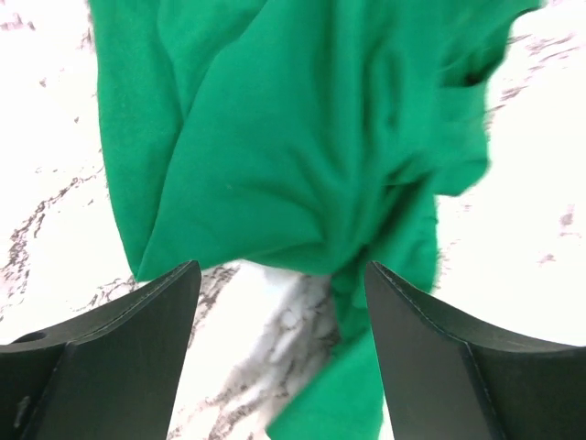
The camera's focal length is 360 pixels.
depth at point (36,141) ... 18 centimeters
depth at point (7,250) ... 18 centimeters
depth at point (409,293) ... 10 centimeters
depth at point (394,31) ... 14 centimeters
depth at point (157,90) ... 19 centimeters
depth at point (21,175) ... 18 centimeters
